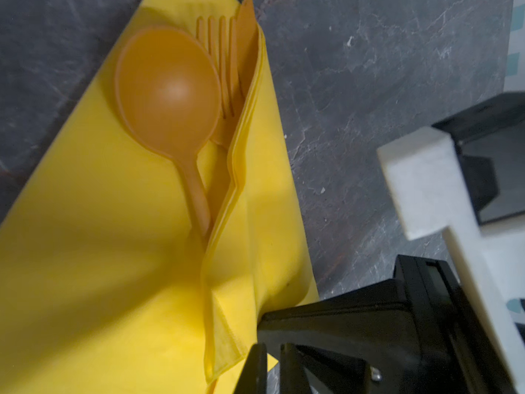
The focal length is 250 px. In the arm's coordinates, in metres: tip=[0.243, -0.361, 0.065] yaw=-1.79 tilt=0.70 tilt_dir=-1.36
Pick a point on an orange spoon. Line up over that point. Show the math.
Orange spoon: pixel (166, 81)
Going straight down, the gripper lands at: (222, 313)
Error right in the picture ≈ -0.018 m
Error up in the picture ≈ 0.098 m
Picture right, in the arm's axes = (cos(yaw), sin(yaw)) = (cos(-1.79), sin(-1.79)) = (-0.217, -0.976)
Picture up, in the arm's axes = (-sin(yaw), cos(yaw)) = (0.976, -0.217)
Move = error right × picture right + error up × picture up = -0.018 × (-0.217, -0.976) + 0.098 × (0.976, -0.217) = (0.100, -0.004) m
Target = tip + move = (0.243, -0.361) + (0.100, -0.004) = (0.343, -0.365) m
Distance to move = √(0.100² + (-0.004)²) = 0.100 m
Lined up to begin with (within 0.02 m)? 0.100 ≥ 0.02, so no
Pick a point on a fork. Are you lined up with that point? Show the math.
Fork: pixel (219, 41)
Going straight down, the gripper lands at: (222, 313)
Error right in the picture ≈ 0.008 m
Error up in the picture ≈ 0.120 m
Picture right, in the arm's axes = (cos(yaw), sin(yaw)) = (cos(-1.79), sin(-1.79)) = (-0.217, -0.976)
Picture up, in the arm's axes = (-sin(yaw), cos(yaw)) = (0.976, -0.217)
Move = error right × picture right + error up × picture up = 0.008 × (-0.217, -0.976) + 0.120 × (0.976, -0.217) = (0.115, -0.034) m
Target = tip + move = (0.243, -0.361) + (0.115, -0.034) = (0.358, -0.395) m
Distance to move = √(0.115² + (-0.034)²) = 0.120 m
Lined up (within 0.02 m)? 0.120 ≥ 0.02, so no
